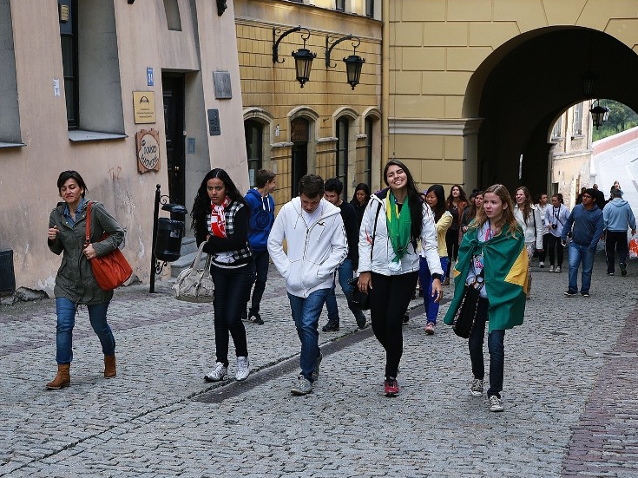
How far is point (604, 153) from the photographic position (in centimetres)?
5421

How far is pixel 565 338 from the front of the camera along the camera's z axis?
11.6 meters

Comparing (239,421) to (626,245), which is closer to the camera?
(239,421)

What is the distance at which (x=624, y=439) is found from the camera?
7.05 m

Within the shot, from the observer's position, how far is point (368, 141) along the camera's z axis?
2533cm

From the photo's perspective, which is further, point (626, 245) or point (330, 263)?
point (626, 245)

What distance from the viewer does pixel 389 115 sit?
25185 mm

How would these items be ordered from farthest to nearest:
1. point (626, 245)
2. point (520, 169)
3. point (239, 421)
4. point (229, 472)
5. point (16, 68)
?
point (520, 169) → point (626, 245) → point (16, 68) → point (239, 421) → point (229, 472)

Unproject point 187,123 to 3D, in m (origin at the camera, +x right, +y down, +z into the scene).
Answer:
(-2.02, -1.78, 16.84)

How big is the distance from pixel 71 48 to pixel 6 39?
2.16 m

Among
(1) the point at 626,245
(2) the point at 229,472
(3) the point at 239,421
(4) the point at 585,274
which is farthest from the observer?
(1) the point at 626,245

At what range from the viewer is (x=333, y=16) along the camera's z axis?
73.7 ft

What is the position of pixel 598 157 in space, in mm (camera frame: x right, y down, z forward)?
(13773, -4021, 53988)

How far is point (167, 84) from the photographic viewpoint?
16.4 m

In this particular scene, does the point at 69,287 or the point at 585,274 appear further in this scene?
the point at 585,274

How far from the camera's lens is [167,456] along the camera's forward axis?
6536 millimetres

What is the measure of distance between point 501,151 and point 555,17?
27.8ft

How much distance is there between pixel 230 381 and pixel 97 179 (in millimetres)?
5861

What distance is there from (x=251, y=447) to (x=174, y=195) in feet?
34.6

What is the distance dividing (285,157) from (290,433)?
1343 cm

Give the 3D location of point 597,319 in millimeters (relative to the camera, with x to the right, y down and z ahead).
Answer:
(3440, 997, 13532)

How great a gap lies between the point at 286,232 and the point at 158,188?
21.0 feet

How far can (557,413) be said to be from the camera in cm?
779
